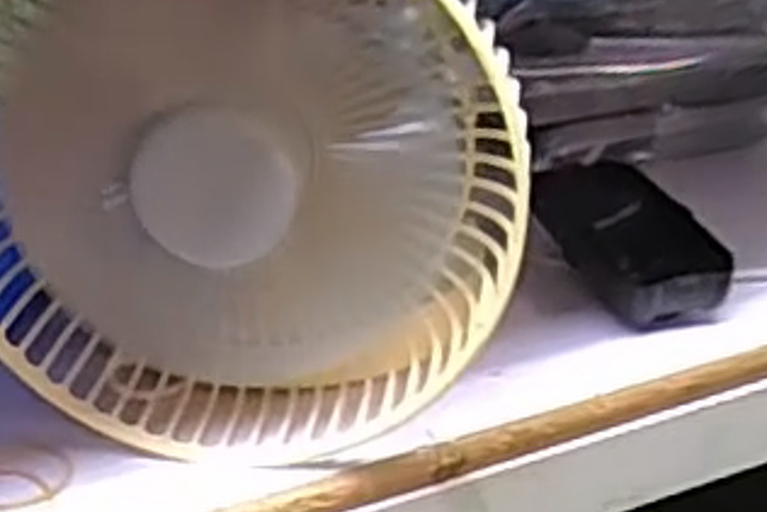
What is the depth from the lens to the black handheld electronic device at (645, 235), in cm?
59.2
